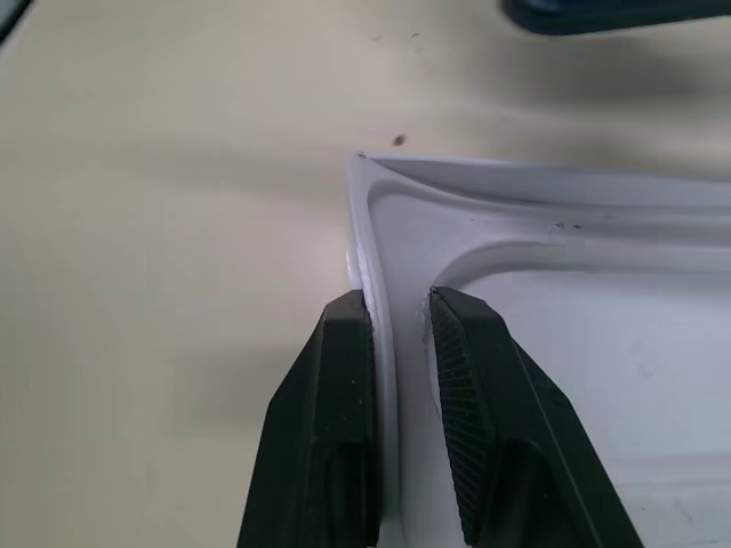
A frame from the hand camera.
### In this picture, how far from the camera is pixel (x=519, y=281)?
~11.2 centimetres

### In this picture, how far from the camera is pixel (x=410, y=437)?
~8.2 centimetres

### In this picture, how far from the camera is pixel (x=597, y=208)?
~12.5 centimetres

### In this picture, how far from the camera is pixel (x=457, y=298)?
~8.5 centimetres

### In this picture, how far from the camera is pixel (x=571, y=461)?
~5.8 centimetres

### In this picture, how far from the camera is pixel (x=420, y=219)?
~11.4 centimetres

